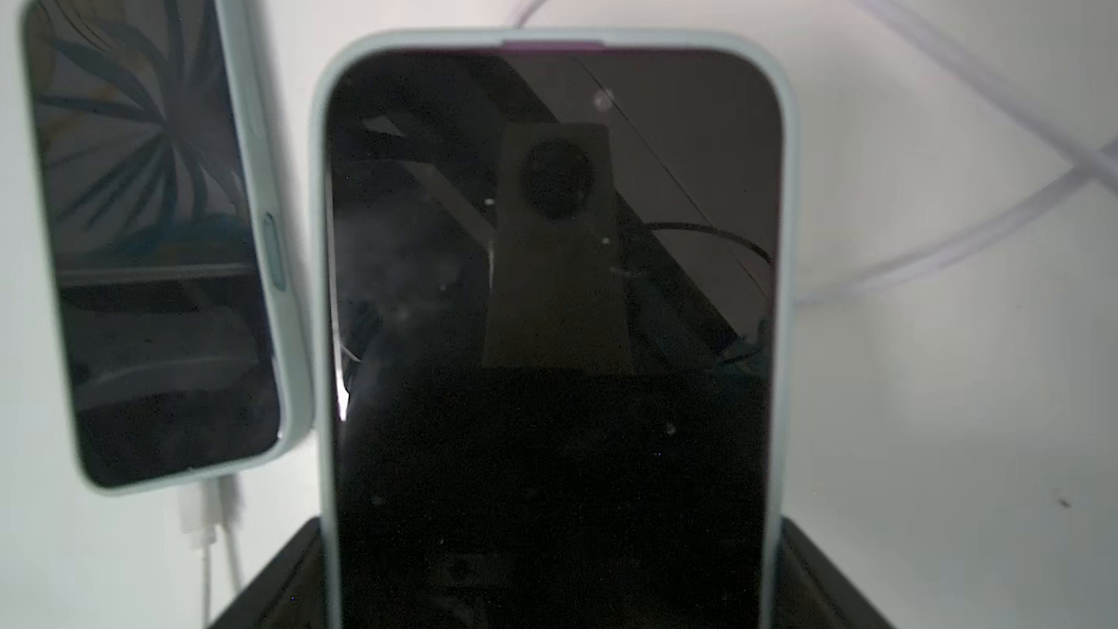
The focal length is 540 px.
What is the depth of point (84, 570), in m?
0.163
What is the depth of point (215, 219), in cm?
15.2
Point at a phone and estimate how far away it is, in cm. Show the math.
Position in the image: (550, 231)
Endpoints: (316, 375), (783, 378)
Apparent size = √((783 − 316)² + (378 − 375)²) = 467 px
Actual size ≈ 7.1 cm
Distance = focal length × actual size ÷ apparent size = 540 × 7.1 ÷ 467 = 8.2 cm
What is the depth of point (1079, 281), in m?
0.123
